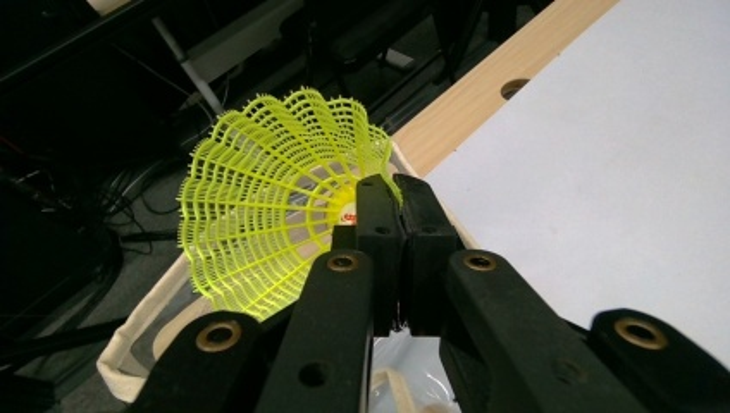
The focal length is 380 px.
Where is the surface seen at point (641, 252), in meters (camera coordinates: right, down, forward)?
(0.237, 0.039, 0.318)

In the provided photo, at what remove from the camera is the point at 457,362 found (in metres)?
0.078

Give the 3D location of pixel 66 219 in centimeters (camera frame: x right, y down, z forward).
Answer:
(-106.2, 4.5, 131.6)

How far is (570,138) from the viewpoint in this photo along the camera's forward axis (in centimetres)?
40.3

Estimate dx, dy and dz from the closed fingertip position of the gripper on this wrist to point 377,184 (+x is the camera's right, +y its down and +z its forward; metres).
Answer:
(-0.006, -0.009, 0.013)

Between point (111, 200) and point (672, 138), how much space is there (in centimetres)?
184.9

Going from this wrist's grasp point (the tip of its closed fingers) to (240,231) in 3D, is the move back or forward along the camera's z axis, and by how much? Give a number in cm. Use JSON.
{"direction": "forward", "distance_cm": 5.4}

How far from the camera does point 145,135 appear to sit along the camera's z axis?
1.406 meters

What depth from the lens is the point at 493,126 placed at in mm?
440

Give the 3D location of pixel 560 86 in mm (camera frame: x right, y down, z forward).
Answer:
(237, -145, 450)

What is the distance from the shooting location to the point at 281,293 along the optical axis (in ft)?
0.534

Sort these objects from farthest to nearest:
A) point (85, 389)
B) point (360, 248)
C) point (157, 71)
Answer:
1. point (157, 71)
2. point (85, 389)
3. point (360, 248)

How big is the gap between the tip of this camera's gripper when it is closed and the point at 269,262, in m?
0.080

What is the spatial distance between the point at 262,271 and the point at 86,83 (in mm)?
1363

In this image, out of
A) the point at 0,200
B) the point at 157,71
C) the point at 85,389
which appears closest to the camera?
the point at 0,200

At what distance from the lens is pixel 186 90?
1.665m

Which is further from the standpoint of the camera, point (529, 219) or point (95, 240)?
point (95, 240)

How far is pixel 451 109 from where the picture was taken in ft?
1.661

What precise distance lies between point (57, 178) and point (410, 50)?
1506 mm

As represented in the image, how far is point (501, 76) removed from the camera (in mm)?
520

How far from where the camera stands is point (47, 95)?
3.751 ft

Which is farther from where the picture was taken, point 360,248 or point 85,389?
point 85,389

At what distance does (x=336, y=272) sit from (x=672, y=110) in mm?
472

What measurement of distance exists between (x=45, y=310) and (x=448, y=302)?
1.679m

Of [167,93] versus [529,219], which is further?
[167,93]

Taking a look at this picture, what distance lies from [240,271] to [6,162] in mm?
1557

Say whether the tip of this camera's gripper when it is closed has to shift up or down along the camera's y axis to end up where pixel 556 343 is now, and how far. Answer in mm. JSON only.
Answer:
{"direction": "down", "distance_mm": 18}
